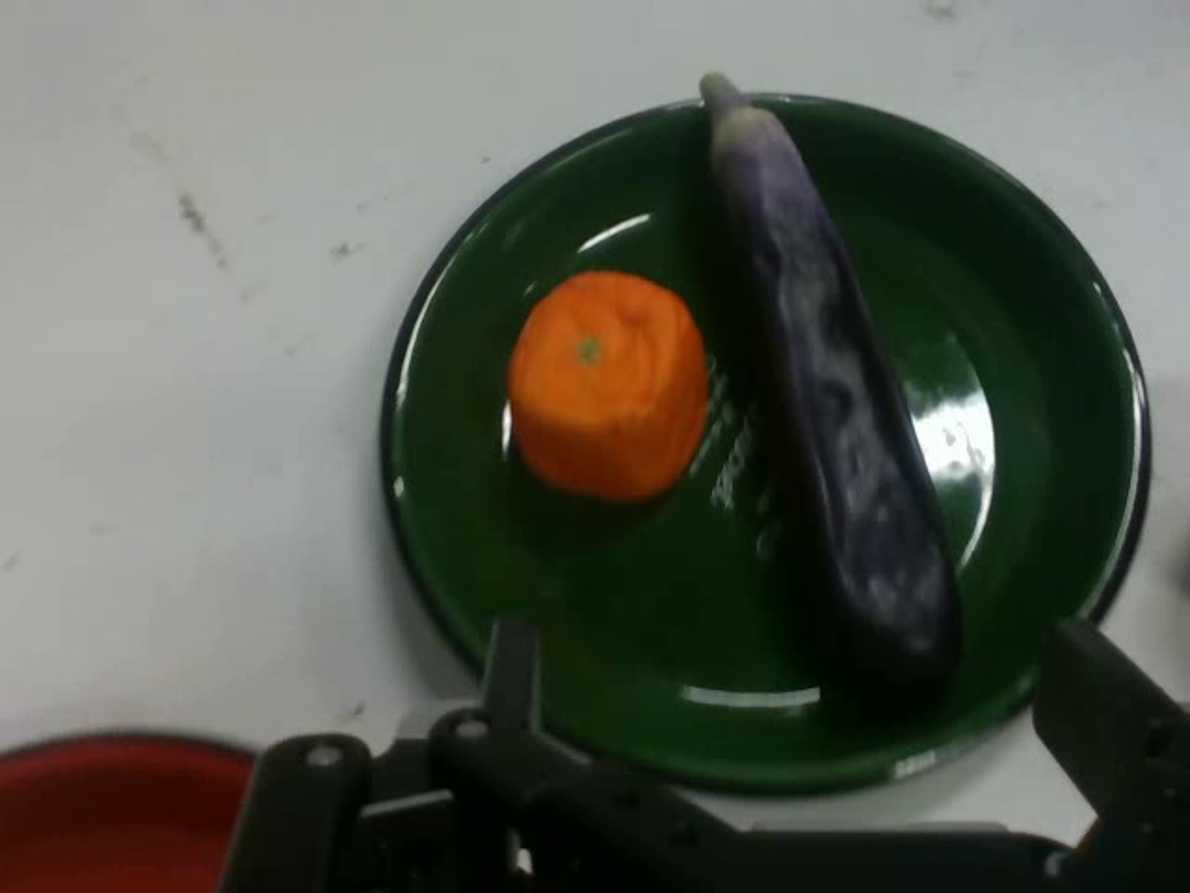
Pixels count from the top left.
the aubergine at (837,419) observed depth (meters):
0.326
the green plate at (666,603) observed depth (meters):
0.350
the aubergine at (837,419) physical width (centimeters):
3.6
